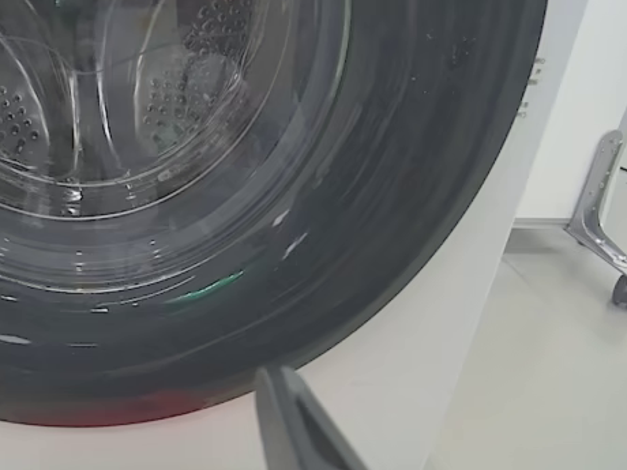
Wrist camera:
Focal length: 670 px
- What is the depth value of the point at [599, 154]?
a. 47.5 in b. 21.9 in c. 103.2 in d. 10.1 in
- a.
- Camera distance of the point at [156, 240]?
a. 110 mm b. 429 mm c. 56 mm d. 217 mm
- b.
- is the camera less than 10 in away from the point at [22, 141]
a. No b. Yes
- a.
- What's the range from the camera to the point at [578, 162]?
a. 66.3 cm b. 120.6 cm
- b.
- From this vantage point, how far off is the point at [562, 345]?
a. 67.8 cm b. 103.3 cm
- b.
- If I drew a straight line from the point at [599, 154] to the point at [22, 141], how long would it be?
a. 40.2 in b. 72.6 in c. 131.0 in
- a.
